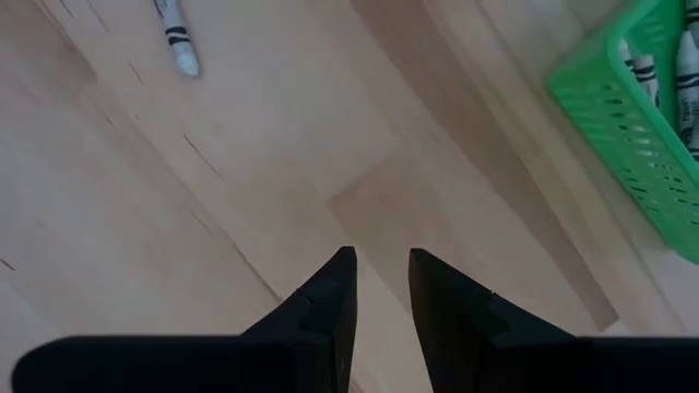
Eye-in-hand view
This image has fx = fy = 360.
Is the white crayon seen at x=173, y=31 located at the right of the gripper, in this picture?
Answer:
no
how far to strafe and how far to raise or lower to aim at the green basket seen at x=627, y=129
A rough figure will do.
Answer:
right by 100 millimetres, up by 32 millimetres
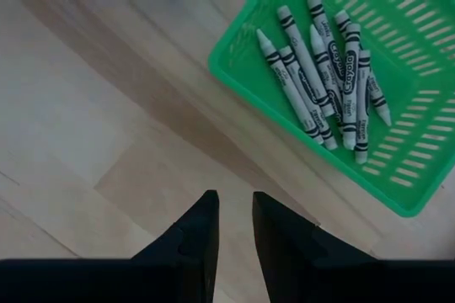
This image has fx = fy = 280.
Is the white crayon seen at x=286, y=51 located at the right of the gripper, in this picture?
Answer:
yes
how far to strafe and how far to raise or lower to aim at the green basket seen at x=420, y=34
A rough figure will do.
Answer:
right by 124 millimetres, up by 66 millimetres
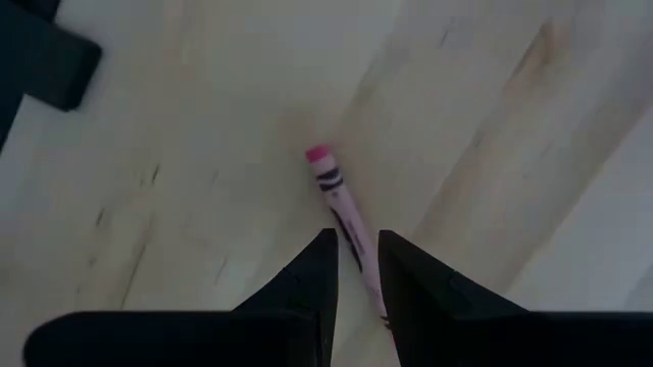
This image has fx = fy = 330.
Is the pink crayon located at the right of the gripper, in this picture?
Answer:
no
